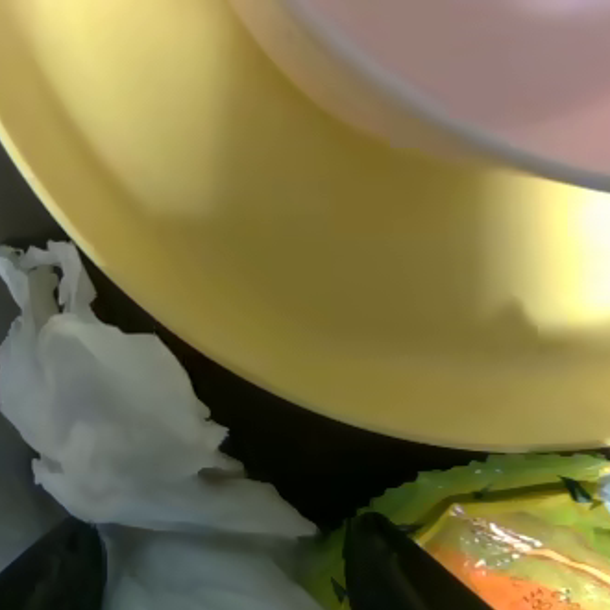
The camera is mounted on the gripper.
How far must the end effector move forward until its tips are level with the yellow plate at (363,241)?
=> 2.7 cm
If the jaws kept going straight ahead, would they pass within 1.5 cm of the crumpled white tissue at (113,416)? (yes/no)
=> no
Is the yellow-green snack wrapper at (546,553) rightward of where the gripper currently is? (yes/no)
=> yes
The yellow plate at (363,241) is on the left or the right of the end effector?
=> right
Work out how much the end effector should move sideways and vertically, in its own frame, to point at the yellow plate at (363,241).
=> right: 2.5 cm, up: 4.2 cm
